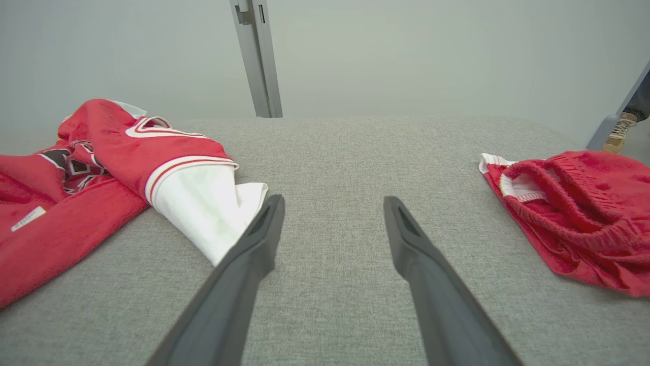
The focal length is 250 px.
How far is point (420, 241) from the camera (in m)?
0.080
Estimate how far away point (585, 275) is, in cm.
15.6
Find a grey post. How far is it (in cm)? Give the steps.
Position in the image: (257, 56)
Edge pixels: (243, 60), (273, 55)
Span in pixels = √((273 − 243)² + (60 − 55)²) = 30 px
Actual span ≈ 7.5 cm
Depth = focal length × actual span ÷ span in pixels = 250 × 7.5 ÷ 30 = 62.5 cm
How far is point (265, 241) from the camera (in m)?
0.084
